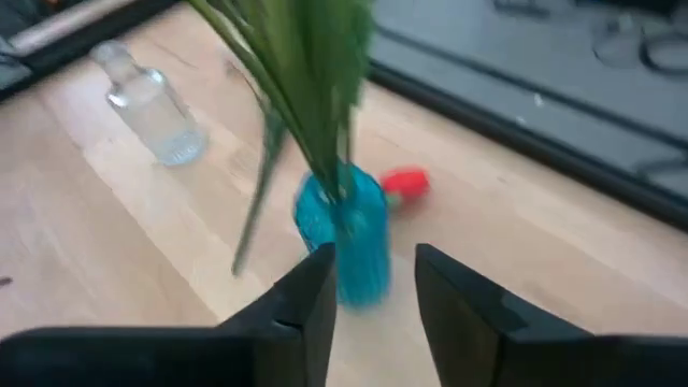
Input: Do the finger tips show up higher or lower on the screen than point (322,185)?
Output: lower
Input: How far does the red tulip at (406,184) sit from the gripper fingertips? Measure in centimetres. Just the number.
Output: 20.0
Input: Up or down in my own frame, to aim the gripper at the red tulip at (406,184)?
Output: down
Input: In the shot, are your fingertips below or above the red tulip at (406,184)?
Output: below
